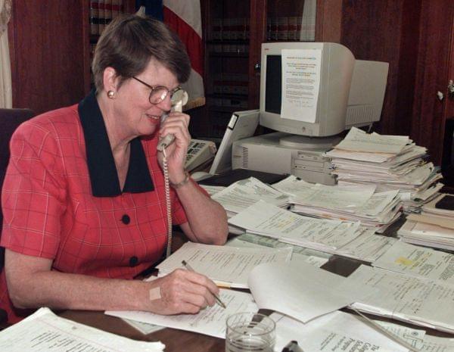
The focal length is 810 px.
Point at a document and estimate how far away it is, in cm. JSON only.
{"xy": [199, 320], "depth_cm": 168.3}
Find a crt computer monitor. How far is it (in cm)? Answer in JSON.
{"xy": [334, 91], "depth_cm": 281.1}
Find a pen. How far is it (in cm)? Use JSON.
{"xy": [215, 295], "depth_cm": 171.8}
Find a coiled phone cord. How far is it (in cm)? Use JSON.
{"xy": [167, 203], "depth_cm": 211.5}
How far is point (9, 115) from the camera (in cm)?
212.5
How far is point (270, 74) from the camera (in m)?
3.05
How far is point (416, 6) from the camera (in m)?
4.07
